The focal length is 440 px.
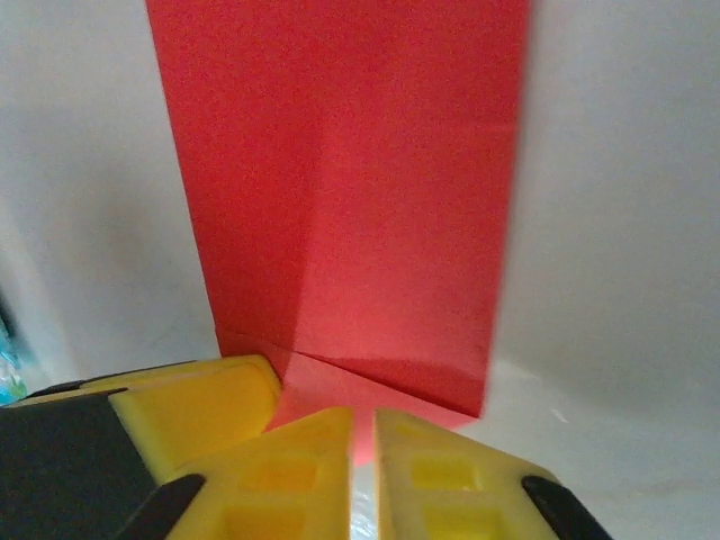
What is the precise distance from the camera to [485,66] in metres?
0.082

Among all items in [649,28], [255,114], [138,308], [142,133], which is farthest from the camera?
[138,308]

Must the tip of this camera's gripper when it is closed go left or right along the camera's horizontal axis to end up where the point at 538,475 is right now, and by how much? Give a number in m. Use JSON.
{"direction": "right", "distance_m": 0.025}

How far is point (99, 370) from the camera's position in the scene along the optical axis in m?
0.250

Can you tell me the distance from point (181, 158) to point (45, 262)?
15.4 centimetres

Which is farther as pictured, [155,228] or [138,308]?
[138,308]

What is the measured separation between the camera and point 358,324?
12.3 cm

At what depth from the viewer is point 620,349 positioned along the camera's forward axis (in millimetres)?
86

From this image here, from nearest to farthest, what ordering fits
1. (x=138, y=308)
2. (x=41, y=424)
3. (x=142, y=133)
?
1. (x=41, y=424)
2. (x=142, y=133)
3. (x=138, y=308)

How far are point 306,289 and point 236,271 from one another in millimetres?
30

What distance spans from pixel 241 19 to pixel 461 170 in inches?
2.66

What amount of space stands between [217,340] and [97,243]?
3.17 inches

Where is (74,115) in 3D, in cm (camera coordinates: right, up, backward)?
(-11.0, 6.0, -17.0)

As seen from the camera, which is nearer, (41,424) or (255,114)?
(41,424)

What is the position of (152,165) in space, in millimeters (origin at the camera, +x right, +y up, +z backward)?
(-71, 36, -152)

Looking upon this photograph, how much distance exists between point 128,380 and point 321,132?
0.326ft

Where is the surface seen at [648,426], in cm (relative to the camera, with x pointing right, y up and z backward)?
(5.8, -3.1, -8.8)

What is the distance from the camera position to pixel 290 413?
15.6 cm

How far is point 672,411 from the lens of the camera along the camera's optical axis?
8.4 centimetres

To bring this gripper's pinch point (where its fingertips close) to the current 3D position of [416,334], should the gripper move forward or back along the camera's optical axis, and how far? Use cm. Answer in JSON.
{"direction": "forward", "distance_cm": 1.9}

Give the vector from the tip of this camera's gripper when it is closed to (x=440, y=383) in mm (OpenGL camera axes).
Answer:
(20, 5, -20)

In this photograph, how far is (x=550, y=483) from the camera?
0.206 feet

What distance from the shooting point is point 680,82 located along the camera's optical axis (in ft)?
0.221

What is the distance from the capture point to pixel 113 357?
23.2cm

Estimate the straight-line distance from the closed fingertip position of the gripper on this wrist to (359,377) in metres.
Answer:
0.036

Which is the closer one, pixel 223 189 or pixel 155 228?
pixel 223 189
